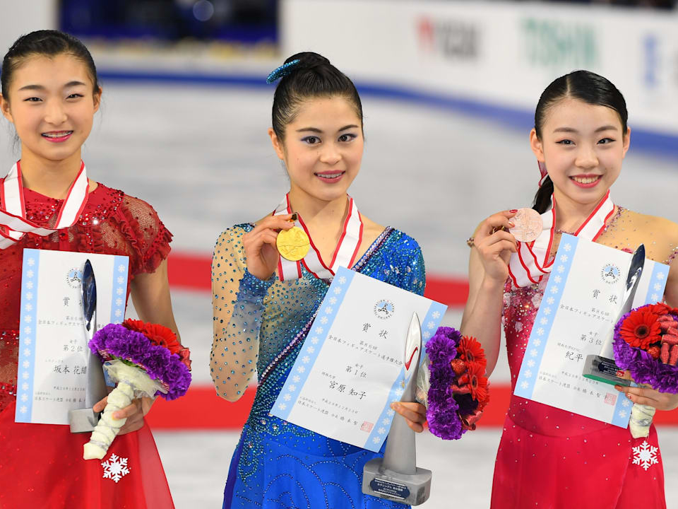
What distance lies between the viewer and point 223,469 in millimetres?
7309

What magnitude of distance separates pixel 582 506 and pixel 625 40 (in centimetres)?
1856

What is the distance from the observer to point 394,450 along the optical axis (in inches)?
146

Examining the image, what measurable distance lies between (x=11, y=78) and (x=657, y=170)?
54.4 ft

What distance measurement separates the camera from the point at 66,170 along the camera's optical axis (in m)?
4.04

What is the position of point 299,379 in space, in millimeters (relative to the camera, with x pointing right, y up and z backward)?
(-67, -215, -3832)

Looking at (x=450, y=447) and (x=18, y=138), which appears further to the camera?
(x=450, y=447)

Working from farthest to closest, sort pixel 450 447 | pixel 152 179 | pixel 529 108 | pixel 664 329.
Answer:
pixel 529 108 → pixel 152 179 → pixel 450 447 → pixel 664 329

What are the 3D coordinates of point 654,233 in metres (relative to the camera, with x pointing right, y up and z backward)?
(0.58, 0.04, -4.14)

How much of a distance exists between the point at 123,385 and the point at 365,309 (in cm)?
44

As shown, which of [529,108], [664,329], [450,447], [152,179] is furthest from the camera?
[529,108]

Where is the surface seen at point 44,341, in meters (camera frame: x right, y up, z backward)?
(-0.51, -0.15, -3.82)

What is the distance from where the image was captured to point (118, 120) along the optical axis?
1046 inches

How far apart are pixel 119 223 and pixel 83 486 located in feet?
1.58

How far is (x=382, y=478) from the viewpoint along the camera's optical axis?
144 inches

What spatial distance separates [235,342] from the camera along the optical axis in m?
3.94

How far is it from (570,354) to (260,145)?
1938 cm

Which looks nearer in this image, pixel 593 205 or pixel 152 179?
pixel 593 205

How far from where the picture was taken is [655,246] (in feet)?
13.5

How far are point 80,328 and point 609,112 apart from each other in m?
1.02

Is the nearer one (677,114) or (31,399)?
(31,399)

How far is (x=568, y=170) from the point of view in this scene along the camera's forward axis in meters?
4.03

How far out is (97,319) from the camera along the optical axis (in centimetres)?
383
